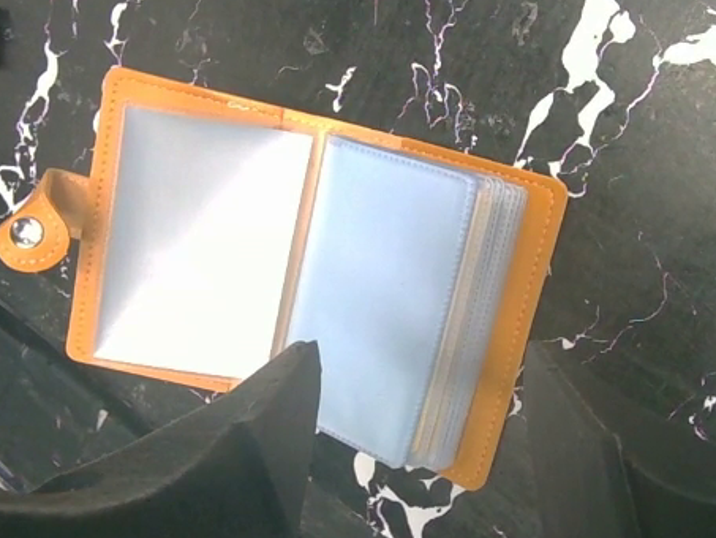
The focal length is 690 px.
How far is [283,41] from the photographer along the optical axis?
241mm

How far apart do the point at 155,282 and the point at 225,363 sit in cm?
3.7

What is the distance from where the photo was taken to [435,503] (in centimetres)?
23.4

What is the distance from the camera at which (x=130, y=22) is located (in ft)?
0.887

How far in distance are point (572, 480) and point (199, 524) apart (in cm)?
5.4

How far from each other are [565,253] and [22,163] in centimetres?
23.1

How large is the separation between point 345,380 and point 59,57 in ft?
0.593

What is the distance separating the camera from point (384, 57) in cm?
22.5

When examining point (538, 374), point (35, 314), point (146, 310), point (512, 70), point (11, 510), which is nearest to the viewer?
point (11, 510)

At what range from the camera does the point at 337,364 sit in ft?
0.732

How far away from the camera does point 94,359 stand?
24.1 centimetres

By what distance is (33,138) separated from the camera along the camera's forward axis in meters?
0.300

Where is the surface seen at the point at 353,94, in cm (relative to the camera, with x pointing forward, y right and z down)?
(23.1, -0.1, -5.9)

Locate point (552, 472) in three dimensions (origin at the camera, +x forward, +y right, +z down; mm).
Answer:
(114, 33, 35)

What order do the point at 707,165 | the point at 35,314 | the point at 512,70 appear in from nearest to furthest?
the point at 707,165 → the point at 512,70 → the point at 35,314

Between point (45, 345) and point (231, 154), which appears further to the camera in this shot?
point (45, 345)

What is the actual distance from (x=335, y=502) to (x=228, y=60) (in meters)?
0.165

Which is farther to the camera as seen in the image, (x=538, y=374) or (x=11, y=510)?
(x=538, y=374)

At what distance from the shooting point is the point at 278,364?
12.9cm

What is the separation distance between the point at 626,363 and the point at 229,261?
5.19 inches

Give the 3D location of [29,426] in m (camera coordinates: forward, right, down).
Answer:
(0.326, -0.148, 0.071)

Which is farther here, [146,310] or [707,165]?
[146,310]

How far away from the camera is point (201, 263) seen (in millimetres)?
234
